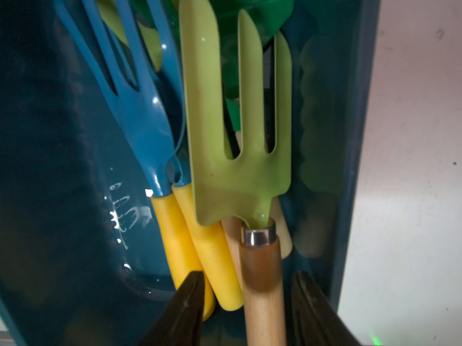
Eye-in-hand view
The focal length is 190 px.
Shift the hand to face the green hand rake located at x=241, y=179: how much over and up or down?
6mm left, 41mm up
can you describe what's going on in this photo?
a dark bluish bin holds a pile of small hand tools, including a light green fork with a wooden handle and blue ones with yellow handles. there's something darker green near the top, and dark gripper fingers reach in from the bottom around the wooden handle. a pale surface shows outside the bin on the right.
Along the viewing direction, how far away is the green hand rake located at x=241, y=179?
about 97mm
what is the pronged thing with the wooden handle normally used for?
loosening soil in a garden
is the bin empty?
no, it has things in it
